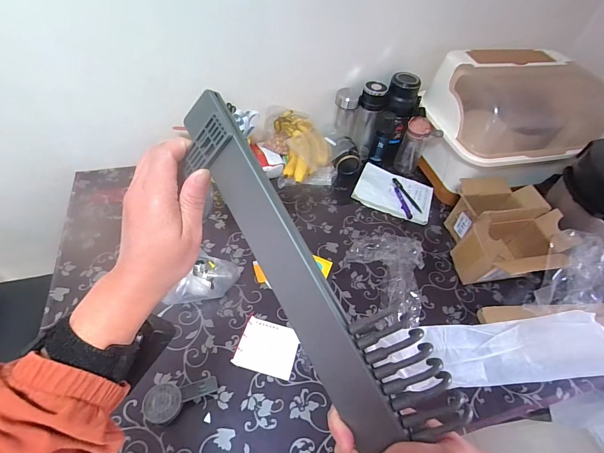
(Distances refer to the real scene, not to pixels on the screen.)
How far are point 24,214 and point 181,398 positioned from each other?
902 millimetres

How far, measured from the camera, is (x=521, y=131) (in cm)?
80.2

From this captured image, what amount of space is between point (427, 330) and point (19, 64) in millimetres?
1223

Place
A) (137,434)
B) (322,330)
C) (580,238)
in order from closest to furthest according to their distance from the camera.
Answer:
(322,330) → (137,434) → (580,238)

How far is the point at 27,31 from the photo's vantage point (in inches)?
33.44

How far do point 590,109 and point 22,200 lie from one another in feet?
5.29

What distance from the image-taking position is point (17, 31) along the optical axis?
840 mm

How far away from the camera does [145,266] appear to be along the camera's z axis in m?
0.25

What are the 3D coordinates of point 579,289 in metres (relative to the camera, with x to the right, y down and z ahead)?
(0.591, 0.134, 0.697)

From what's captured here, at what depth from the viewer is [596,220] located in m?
0.67

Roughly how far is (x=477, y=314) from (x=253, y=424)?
1.667ft

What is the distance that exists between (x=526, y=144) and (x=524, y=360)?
51.0 centimetres

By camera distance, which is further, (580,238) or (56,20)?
(56,20)

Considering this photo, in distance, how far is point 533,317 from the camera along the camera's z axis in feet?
2.19

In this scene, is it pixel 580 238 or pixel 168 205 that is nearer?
pixel 168 205

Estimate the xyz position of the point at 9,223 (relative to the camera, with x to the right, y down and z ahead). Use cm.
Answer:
(-91.3, -0.9, 102.3)

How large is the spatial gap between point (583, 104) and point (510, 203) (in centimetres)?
30.4

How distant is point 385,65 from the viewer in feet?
2.82

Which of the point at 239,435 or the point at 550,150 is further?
the point at 550,150

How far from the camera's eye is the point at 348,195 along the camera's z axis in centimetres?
90.9

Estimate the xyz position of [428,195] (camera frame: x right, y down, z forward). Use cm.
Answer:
(35.4, -8.5, 91.1)

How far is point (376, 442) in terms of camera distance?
210mm

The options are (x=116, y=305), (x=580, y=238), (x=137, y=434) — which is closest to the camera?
(x=116, y=305)
